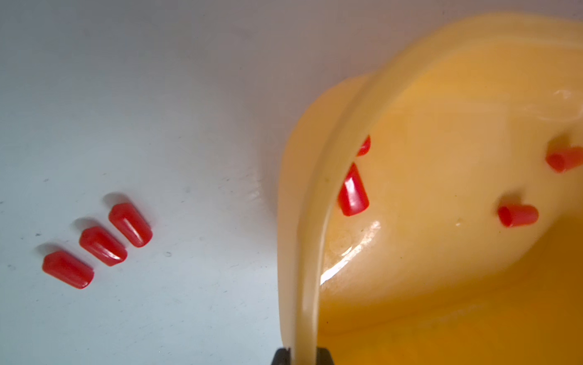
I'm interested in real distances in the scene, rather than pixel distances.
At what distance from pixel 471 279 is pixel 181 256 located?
0.20m

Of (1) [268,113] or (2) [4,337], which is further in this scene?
(2) [4,337]

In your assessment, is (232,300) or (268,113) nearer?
(268,113)

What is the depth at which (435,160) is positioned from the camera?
5.72 inches

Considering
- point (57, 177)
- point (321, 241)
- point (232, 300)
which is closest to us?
point (321, 241)

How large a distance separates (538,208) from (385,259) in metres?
0.11

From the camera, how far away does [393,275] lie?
17.5 cm

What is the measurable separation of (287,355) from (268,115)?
0.10 metres

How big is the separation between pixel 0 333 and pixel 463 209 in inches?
11.91

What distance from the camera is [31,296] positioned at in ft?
0.57

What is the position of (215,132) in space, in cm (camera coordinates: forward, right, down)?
(13.9, -3.6, -2.2)

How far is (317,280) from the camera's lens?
0.247 feet

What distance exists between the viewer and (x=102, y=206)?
0.493 ft

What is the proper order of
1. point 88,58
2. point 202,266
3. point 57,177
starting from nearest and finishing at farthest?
point 88,58 < point 57,177 < point 202,266

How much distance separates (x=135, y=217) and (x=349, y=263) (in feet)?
0.39

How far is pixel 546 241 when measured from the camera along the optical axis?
192 millimetres

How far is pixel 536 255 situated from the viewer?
0.636 feet

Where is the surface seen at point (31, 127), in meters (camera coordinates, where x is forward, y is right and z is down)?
(0.127, -0.110, -0.021)

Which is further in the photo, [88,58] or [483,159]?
[483,159]

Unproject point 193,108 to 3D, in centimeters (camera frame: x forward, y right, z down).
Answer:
(13.2, -4.4, -3.1)

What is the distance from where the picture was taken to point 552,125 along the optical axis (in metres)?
0.15

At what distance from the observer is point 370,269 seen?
0.17 metres

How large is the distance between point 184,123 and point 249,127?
0.03 meters
